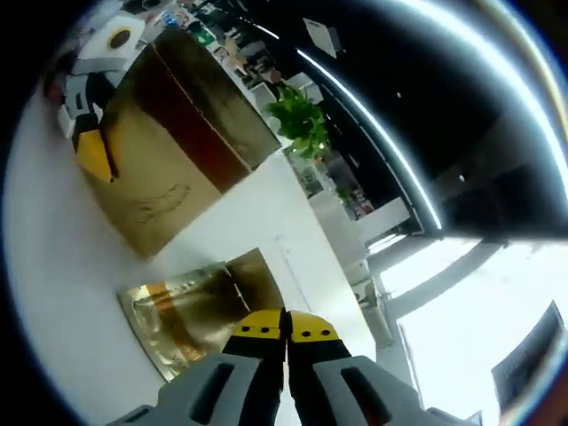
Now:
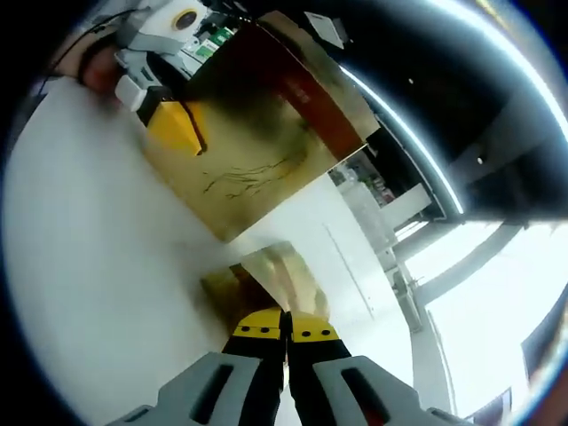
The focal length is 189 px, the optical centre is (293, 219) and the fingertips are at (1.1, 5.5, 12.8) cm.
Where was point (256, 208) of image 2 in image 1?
[165, 230]
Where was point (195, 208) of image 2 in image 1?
[122, 227]
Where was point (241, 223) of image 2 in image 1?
[158, 243]
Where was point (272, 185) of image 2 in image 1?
[174, 211]
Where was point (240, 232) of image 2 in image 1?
[157, 252]
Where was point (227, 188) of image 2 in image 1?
[135, 216]
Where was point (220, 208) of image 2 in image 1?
[138, 230]
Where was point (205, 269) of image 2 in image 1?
[126, 286]
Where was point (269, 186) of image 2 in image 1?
[171, 212]
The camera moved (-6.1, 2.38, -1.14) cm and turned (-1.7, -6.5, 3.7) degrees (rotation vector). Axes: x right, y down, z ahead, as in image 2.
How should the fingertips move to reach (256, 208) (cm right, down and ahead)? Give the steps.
Same point in image 1: (165, 230)
Lens distortion: too large to triangulate
Depth: about 14.9 cm
Right of the camera = (x - centre x) * depth / focal length = (256 - 293) * 14.9 / 189 = -2.9 cm
Down from the camera = (y - centre y) * depth / focal length = (208 - 219) * 14.9 / 189 = -0.9 cm
Offset = (right, down, depth) - fingertips = (-2.9, -0.9, 14.9) - (1.1, 5.5, 12.8) = (-4.0, -6.4, 2.1) cm
Between the fingers? no
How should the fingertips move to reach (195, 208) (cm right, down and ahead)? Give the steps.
Same point in image 1: (122, 227)
Lens distortion: too large to triangulate
Depth: about 15.2 cm
Right of the camera: about -8.7 cm
Down from the camera: about -1.0 cm
Offset = (right, down, depth) - fingertips = (-8.7, -1.0, 15.2) - (1.1, 5.5, 12.8) = (-9.8, -6.5, 2.4) cm
Between the fingers? no
